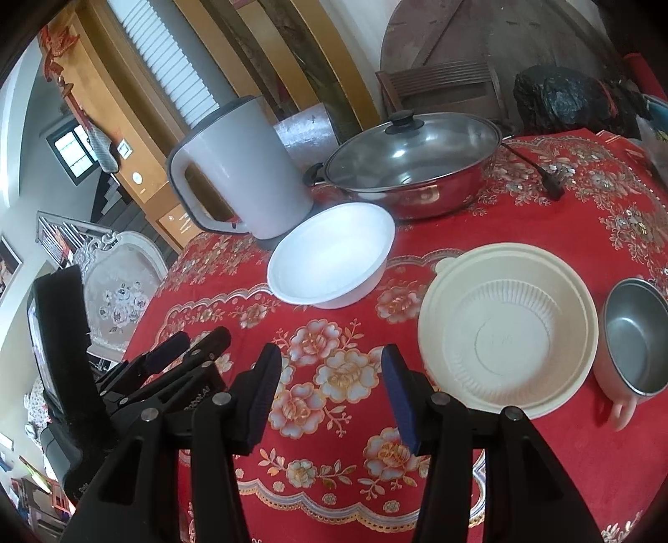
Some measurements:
Where along the depth axis is the surface at (x=475, y=272), counting from the camera? A rough figure will do. Answer: 20 centimeters.
I want to know how far the surface at (x=519, y=414) is from the camera. A rough figure will do. Answer: 6 centimeters.
what depth is the surface at (x=165, y=388) at
A rough figure will do. Answer: 11 centimeters.
Is the surface at (x=153, y=289) further away from the camera than the surface at (x=485, y=293)? Write 1 for yes and 0 for no. Answer: 1
The surface at (x=516, y=277) and the surface at (x=142, y=286): which is further from the camera? Answer: The surface at (x=142, y=286).
Give an estimate of the distance between the surface at (x=519, y=414) and the surface at (x=165, y=388). A rough figure will do. Answer: 16 centimeters.
Measure the surface at (x=142, y=286) to the surface at (x=475, y=272), straight line. A rough figure will do. Answer: 98 centimeters.
